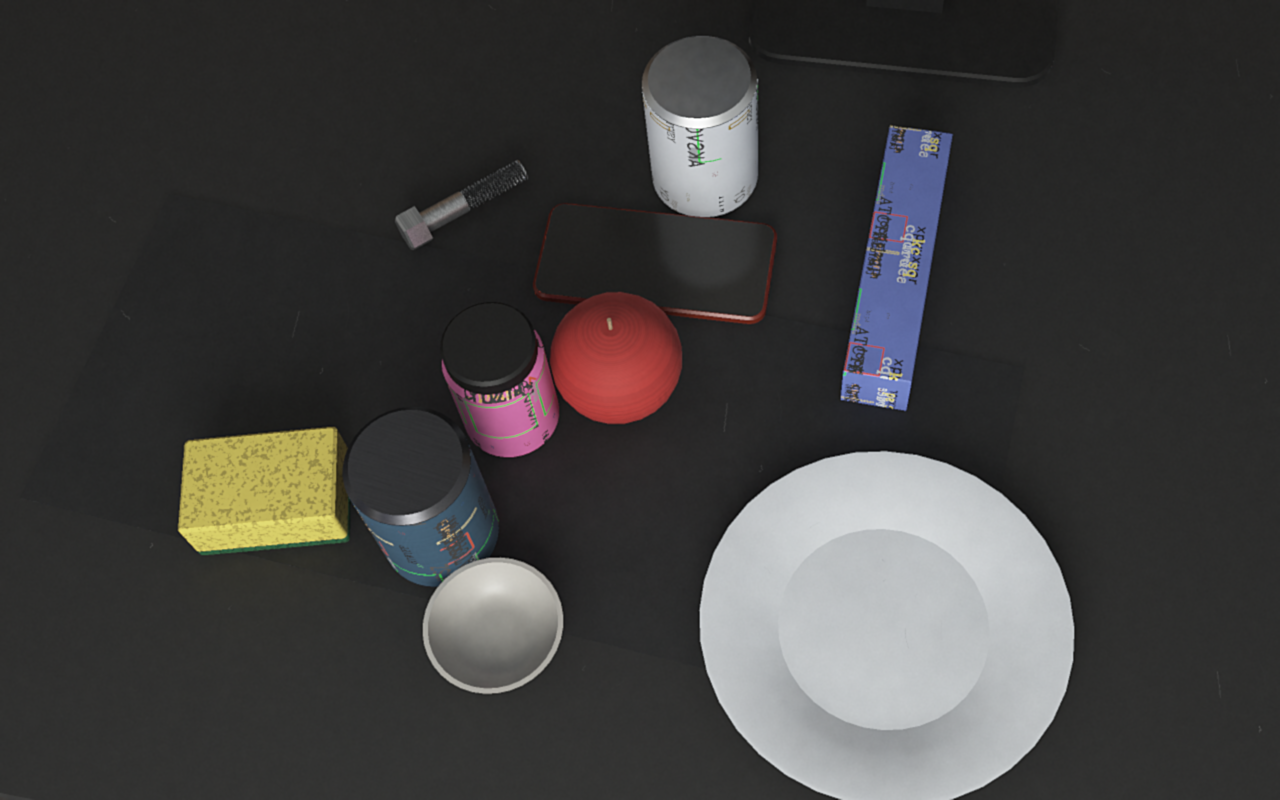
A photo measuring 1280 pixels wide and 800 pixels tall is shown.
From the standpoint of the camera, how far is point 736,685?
887 millimetres

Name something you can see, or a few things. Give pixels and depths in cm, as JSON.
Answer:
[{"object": "bolt", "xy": [456, 205], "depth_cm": 104.9}, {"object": "can", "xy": [421, 493], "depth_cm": 85.2}]

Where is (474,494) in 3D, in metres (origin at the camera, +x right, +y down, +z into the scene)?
(-0.096, 0.055, 0.879)

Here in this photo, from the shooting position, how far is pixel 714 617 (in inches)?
35.65

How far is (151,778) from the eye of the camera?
0.903m

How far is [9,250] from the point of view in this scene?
1.084 metres

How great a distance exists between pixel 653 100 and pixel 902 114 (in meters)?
0.212

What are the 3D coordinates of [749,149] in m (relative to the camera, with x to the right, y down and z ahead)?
(0.073, -0.166, 1.005)

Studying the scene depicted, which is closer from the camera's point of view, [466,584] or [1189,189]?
[466,584]

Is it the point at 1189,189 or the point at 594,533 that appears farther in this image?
the point at 1189,189

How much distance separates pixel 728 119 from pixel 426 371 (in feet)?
0.852

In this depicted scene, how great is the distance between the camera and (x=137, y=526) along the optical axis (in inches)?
38.49

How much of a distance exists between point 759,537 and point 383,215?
1.193ft

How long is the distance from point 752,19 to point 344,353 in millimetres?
387

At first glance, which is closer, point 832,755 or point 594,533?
point 832,755

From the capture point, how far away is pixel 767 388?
0.989 m

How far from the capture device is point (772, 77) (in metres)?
1.103

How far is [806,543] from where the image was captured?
0.932 metres
